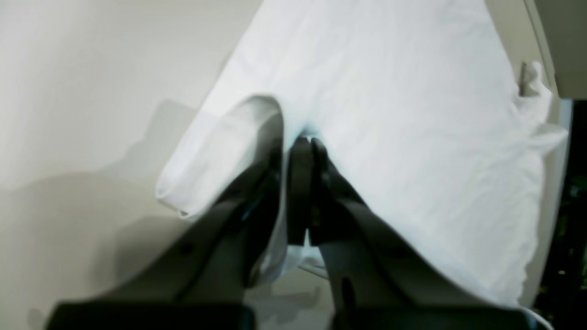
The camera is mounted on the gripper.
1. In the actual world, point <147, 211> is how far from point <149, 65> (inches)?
3.1 in.
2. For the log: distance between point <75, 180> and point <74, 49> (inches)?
2.5 in.
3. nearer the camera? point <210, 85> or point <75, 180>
Point <75, 180>.
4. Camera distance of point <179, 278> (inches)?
2.1 in.
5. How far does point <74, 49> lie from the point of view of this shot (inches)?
4.5 in.
